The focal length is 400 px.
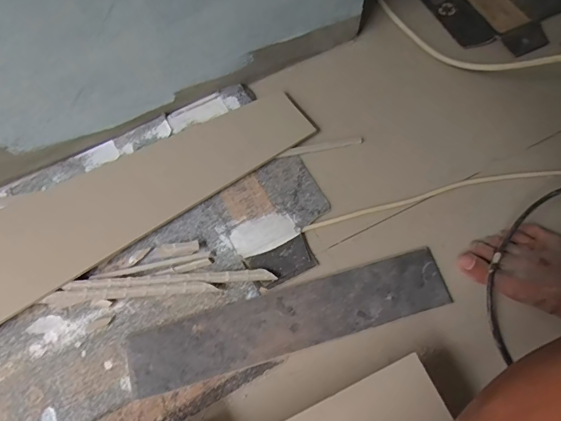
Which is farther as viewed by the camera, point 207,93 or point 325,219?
point 207,93

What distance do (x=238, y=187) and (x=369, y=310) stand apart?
23.9cm

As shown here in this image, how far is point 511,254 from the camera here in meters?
0.506

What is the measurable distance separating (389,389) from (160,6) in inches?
18.70

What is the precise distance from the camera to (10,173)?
0.564 metres

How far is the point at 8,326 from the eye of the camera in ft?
1.640

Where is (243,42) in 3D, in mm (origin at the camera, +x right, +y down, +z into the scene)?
(-51, -229, 549)

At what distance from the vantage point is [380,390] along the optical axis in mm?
397

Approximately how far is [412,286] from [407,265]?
1.07 inches

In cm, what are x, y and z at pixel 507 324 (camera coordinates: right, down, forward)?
(35.5, 17.9, 62.9)

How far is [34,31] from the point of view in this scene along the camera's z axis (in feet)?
1.328

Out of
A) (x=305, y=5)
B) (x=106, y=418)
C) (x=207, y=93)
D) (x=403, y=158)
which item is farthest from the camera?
(x=403, y=158)

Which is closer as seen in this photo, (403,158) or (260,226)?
(260,226)

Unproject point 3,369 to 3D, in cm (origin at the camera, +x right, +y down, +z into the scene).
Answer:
(-33.2, 19.0, 48.1)

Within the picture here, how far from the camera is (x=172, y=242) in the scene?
53.8 cm

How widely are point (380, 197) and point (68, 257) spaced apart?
69.3 cm

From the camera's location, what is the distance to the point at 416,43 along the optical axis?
2.081 ft

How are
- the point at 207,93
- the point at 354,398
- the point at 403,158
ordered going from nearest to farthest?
the point at 354,398 → the point at 207,93 → the point at 403,158

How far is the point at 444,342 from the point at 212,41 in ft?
1.579

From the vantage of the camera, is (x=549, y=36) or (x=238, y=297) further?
(x=549, y=36)

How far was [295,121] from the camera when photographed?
634 mm

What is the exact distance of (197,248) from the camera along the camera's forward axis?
51.7 centimetres

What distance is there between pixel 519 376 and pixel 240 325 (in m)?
0.301
